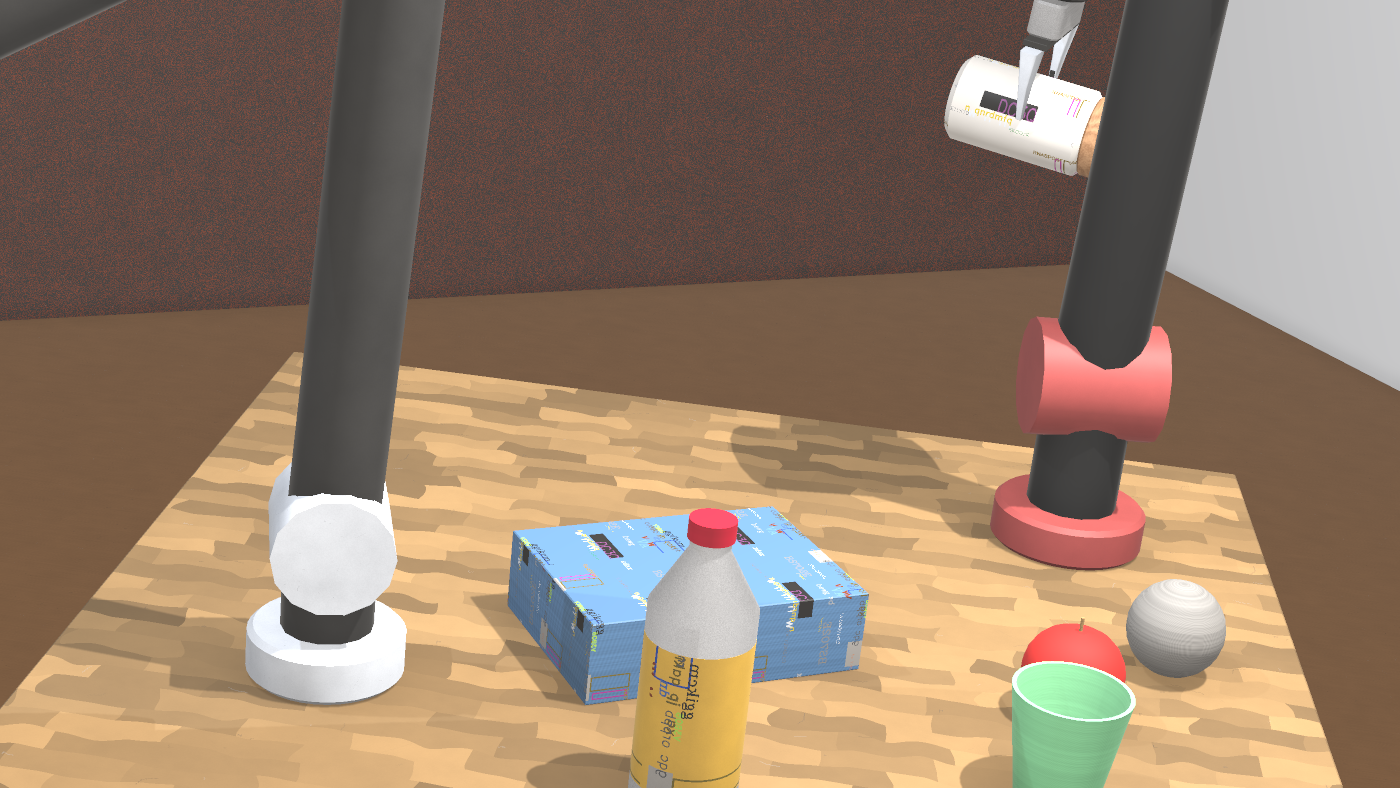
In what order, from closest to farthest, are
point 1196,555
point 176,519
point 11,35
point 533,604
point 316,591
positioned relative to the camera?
point 11,35 < point 316,591 < point 533,604 < point 176,519 < point 1196,555

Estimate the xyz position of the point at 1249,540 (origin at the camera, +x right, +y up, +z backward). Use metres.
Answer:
(0.470, -0.125, -1.886)

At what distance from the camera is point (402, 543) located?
5.606 feet

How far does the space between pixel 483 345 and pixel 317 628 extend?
332.9 cm

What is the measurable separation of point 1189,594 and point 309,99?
344.3 cm

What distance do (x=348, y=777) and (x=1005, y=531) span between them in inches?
25.62

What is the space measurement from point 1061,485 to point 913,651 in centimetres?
24.6

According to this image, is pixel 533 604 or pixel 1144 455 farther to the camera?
pixel 1144 455

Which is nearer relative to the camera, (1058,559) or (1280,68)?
(1058,559)

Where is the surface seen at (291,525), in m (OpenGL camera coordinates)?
(-0.263, -0.085, -1.419)

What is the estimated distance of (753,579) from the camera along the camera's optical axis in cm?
156.9

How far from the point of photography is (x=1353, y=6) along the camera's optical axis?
516.8cm

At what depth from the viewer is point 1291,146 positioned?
5390mm

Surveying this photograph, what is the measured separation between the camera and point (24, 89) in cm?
446.4

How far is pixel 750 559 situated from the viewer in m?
1.600

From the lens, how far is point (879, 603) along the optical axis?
169.6cm

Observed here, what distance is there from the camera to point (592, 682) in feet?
4.903
